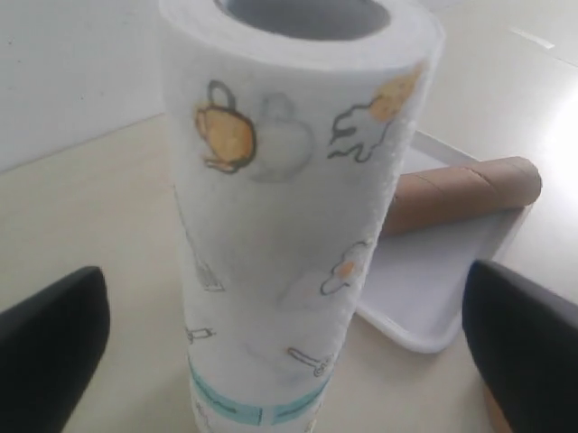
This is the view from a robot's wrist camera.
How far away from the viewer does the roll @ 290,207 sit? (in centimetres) approximately 12.0 cm
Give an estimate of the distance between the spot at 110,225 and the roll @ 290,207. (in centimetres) approximately 29.2 cm
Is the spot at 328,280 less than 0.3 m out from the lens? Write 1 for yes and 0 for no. 1
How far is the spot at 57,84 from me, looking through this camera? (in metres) approximately 0.393 m
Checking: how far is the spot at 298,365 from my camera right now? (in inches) approximately 7.1 in
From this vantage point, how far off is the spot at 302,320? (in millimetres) approximately 158 mm
